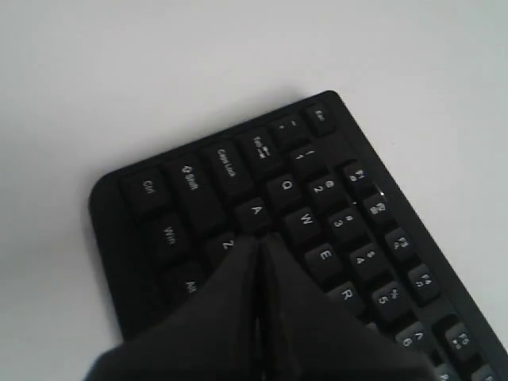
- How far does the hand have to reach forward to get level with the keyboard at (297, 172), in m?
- 0.080 m
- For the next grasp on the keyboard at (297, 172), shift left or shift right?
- right
